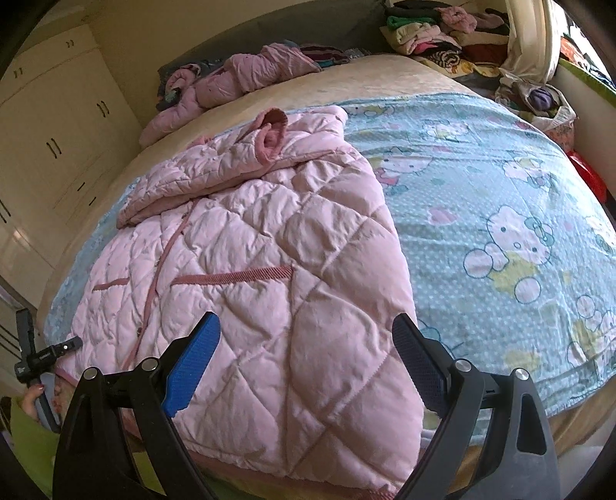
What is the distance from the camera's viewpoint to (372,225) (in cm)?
19.4

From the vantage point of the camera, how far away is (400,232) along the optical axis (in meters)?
0.218

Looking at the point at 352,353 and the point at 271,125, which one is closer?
the point at 352,353

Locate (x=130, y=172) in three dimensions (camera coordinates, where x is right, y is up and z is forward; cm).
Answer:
(-100.8, 46.0, 101.5)

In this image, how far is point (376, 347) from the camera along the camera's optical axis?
0.136 meters

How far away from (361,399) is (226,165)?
32.0cm

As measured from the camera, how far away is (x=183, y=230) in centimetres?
29.7

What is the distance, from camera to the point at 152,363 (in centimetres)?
6.8

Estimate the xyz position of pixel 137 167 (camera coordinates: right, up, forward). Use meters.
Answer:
(-0.931, 0.469, 0.995)

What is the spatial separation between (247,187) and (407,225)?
0.214 m

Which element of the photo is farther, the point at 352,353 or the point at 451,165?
the point at 451,165

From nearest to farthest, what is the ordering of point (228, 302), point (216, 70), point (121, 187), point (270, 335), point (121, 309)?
point (270, 335), point (228, 302), point (121, 309), point (121, 187), point (216, 70)

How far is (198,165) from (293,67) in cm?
113.8

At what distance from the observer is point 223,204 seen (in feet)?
1.015

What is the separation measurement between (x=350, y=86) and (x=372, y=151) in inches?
21.87

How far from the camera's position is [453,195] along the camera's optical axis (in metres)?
0.226

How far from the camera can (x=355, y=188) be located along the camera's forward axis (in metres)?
0.229

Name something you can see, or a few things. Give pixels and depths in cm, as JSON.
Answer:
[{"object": "cartoon-print blue blanket", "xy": [500, 200], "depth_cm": 20.2}, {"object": "pink quilted coat", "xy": [269, 277], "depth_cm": 19.7}]
